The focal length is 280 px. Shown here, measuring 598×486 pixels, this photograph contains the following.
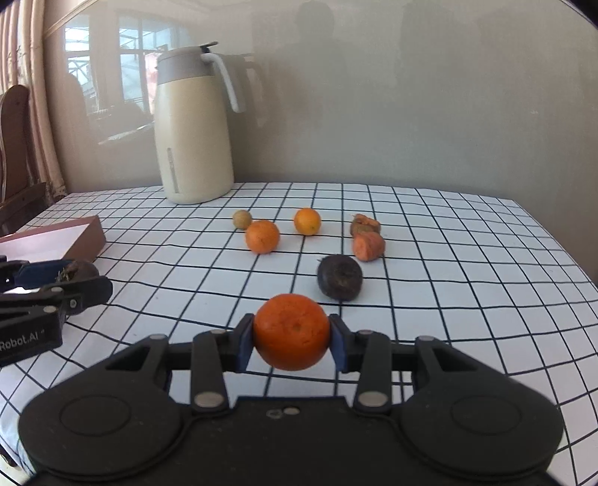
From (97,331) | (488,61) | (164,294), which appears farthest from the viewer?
(488,61)

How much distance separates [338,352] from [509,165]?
582mm

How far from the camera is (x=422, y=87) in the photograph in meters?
0.396

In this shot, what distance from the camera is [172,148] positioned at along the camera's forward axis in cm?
39.6

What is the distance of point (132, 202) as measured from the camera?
1.607 ft

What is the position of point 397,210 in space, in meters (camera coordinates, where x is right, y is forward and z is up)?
(0.159, 0.400, 0.065)

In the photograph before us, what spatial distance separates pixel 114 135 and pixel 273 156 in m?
0.412

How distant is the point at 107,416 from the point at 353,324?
0.203m

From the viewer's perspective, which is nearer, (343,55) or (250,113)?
(343,55)

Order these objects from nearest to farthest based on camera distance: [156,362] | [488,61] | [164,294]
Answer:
[156,362] → [164,294] → [488,61]

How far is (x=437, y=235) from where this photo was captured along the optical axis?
0.337 metres

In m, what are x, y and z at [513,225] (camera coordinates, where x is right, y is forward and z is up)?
(0.368, 0.355, 0.045)

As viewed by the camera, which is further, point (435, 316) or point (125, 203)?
point (125, 203)

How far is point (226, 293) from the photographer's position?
262 mm

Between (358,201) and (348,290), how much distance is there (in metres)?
0.238

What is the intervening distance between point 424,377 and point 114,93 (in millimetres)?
744

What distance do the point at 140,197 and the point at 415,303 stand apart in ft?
1.720

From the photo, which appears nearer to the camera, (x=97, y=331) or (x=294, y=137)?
(x=97, y=331)

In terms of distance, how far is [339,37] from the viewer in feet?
1.234

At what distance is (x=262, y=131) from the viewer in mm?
495

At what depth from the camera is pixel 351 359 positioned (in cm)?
9.3

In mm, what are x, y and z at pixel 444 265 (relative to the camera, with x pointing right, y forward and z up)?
(171, 282, -14)

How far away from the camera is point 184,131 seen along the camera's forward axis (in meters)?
0.384
